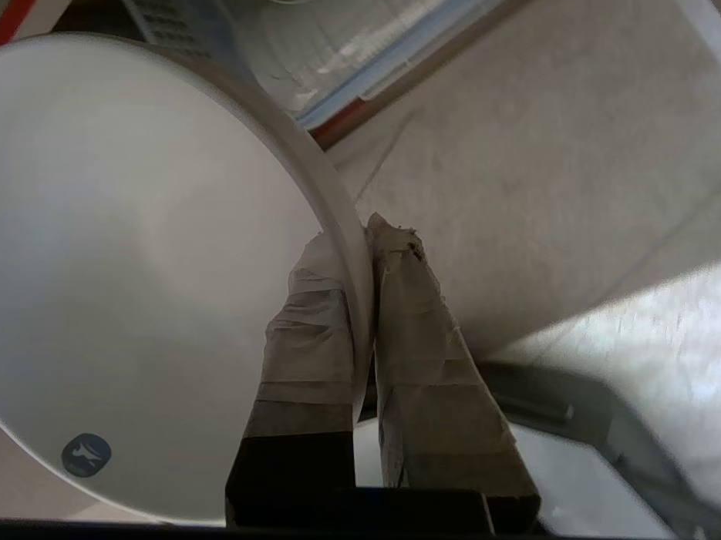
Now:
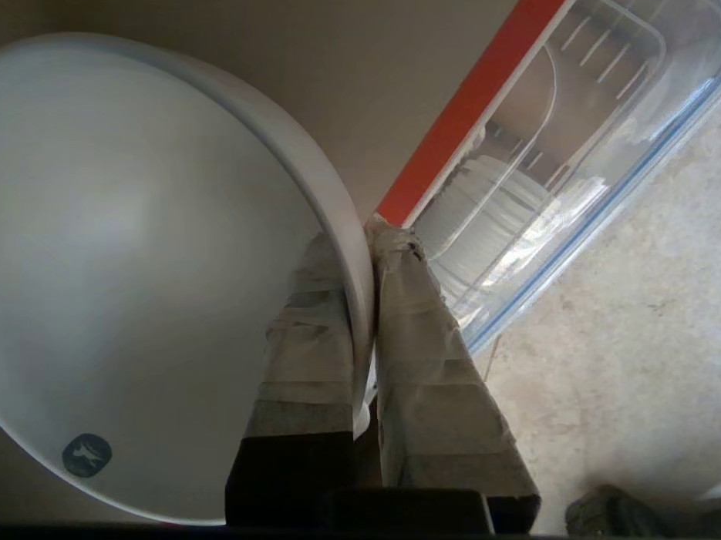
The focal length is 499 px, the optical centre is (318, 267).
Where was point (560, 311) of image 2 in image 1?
[426, 163]
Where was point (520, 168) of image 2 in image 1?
out of view
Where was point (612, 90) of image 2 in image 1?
out of view
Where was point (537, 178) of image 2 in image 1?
out of view
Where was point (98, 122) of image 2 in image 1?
out of view
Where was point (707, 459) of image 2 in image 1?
[496, 327]
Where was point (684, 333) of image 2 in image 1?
[518, 211]
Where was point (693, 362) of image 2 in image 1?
[516, 240]
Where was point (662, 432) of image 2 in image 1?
[471, 297]
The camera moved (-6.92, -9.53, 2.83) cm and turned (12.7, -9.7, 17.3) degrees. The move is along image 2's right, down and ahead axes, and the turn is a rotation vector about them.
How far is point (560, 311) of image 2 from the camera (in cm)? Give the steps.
Match in image 1: (426, 163)
Lens distortion: small
With the camera's turn undone = (426, 163) rotated by (-12.7, 9.7, -17.3) degrees = (493, 231)
Parallax in y = 231 - 311 = -80 px
Pixels from centre = 231 - 267 = -36 px
Depth = (focal length × move down - pixels from centre × move ahead) / parallax = (499 × (-9.53) - (-36) × 2.83) / (-80) = (-4755.47 - (-101.88)) / (-80) = -4653.59 / (-80) = 58.2 cm
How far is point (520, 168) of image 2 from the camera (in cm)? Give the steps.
Match in image 1: out of view, so can't triangulate
Depth ≈ 30.8 cm
